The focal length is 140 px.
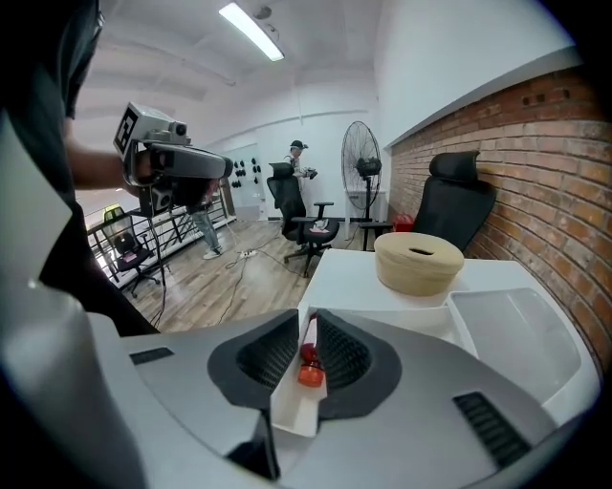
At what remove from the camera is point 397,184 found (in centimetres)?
185.6

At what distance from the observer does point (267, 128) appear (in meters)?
2.558

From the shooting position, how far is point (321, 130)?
2327 mm

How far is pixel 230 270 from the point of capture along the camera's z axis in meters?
1.710

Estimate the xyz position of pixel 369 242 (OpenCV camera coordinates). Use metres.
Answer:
(0.928, 0.025, 2.038)

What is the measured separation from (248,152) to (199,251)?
241.5cm

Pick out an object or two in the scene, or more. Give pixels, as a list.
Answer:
- box (291, 407)

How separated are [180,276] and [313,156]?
3015 mm

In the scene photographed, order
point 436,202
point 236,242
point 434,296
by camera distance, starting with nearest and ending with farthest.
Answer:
point 434,296 < point 436,202 < point 236,242

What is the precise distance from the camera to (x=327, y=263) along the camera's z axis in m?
0.436

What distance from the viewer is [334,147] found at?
239.4cm

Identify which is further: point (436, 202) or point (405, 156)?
point (405, 156)

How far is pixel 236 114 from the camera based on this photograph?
2.499 m

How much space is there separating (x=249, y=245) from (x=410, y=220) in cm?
229.7

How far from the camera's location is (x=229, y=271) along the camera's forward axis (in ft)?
5.552

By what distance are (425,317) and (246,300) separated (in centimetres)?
141.1

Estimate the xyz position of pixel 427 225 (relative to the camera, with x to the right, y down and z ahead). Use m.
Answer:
(0.772, -0.093, 0.762)

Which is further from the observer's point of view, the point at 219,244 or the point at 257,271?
the point at 219,244
